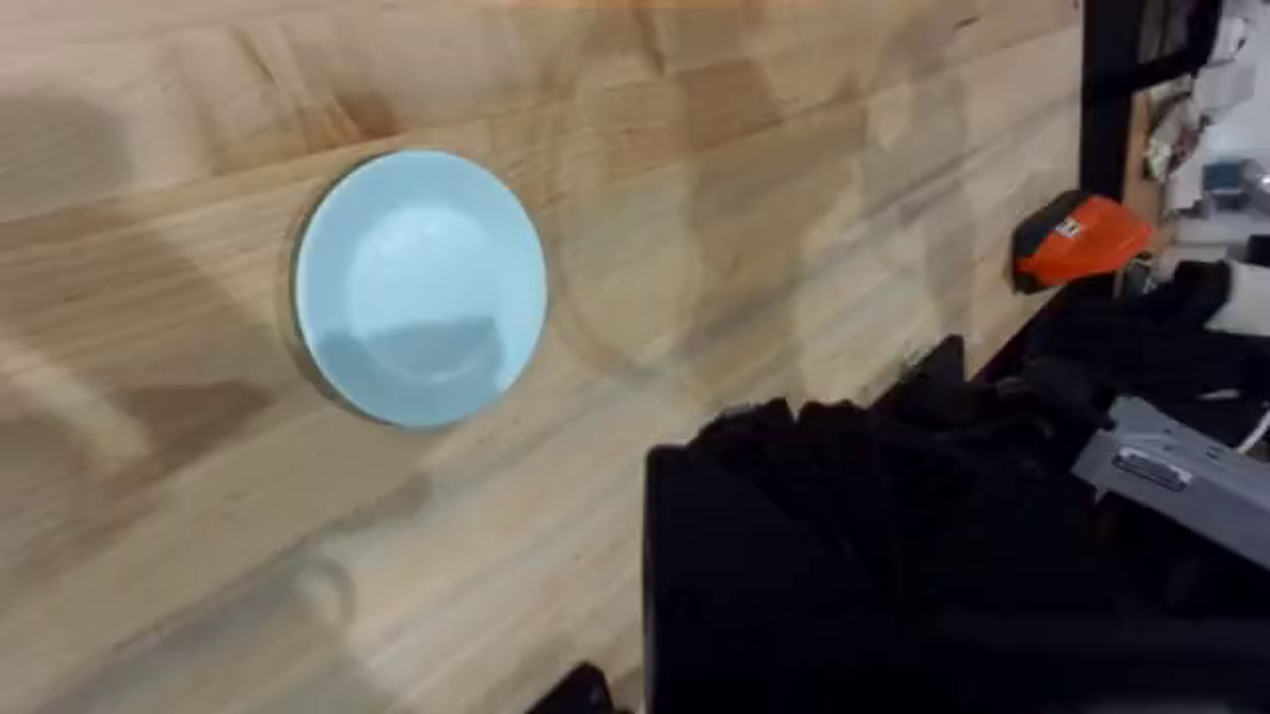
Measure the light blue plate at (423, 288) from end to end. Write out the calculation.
True span ~ 11.4 cm
Opposite edges: (419, 151), (419, 427)
Span in the image = 427 - 151 = 276 px
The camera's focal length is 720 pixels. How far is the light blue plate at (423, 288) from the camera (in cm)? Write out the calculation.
Distance from the camera = focal length * true span / span in the image = 720 * 11.4 / 276 = 29.7 cm
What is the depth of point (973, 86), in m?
0.670
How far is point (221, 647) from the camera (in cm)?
26.7
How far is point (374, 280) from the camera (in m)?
0.289
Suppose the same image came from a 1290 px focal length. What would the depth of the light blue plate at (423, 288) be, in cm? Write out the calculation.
Distance from the camera = focal length * true span / span in the image = 1290 * 11.4 / 276 = 53.3 cm
